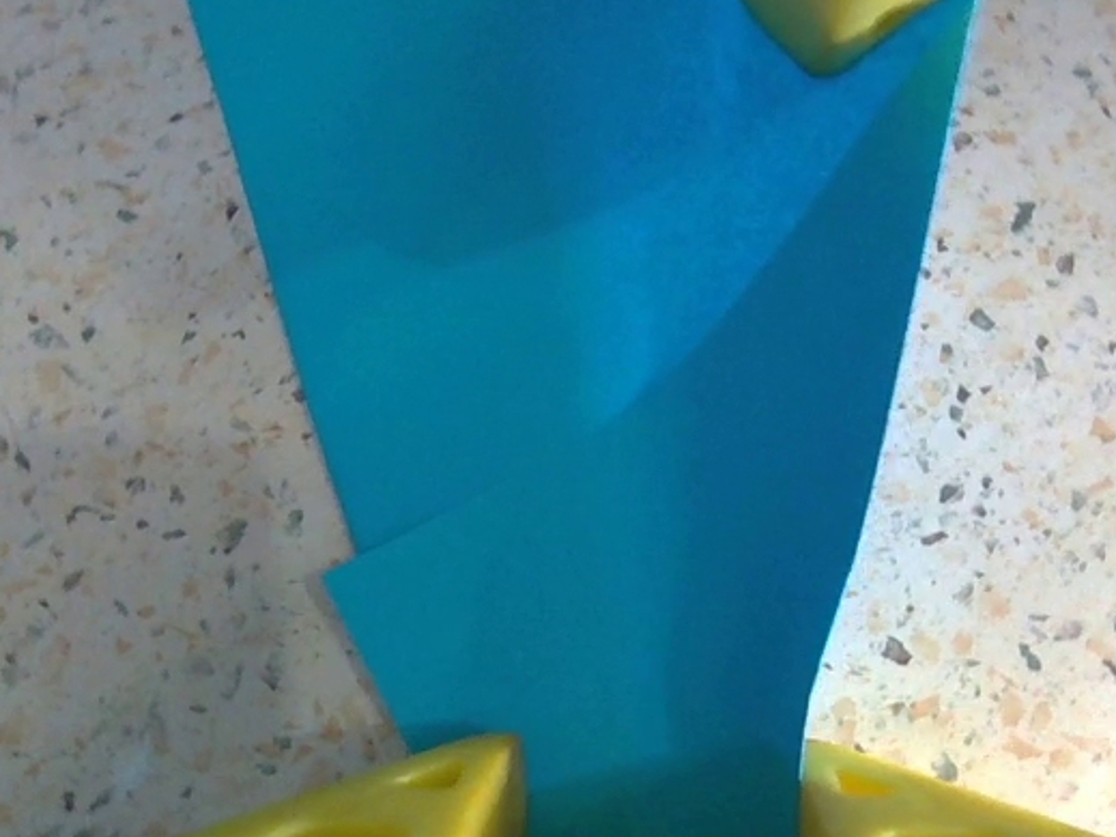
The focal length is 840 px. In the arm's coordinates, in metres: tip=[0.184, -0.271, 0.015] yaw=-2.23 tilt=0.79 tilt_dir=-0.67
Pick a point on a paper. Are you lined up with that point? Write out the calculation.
Paper: at (594, 390)
Where the gripper would land if it went straight down: (647, 783)
Offset right in the picture ≈ -0.007 m
Offset up in the picture ≈ 0.049 m
Picture right, in the arm's axes = (cos(yaw), sin(yaw)) = (cos(-2.23), sin(-2.23)) = (-0.612, -0.790)
Picture up, in the arm's axes = (-sin(yaw), cos(yaw)) = (0.790, -0.612)
Move = offset right · picture right + offset up · picture up = -0.007 · (-0.612, -0.790) + 0.049 · (0.790, -0.612) = (0.043, -0.024) m
Goal = tip + move = (0.184, -0.271) + (0.043, -0.024) = (0.227, -0.295) m
Distance to move = √(0.043² + (-0.024)²) = 0.049 m
Lined up (within 0.02 m)? 0.049 ≥ 0.02, so no
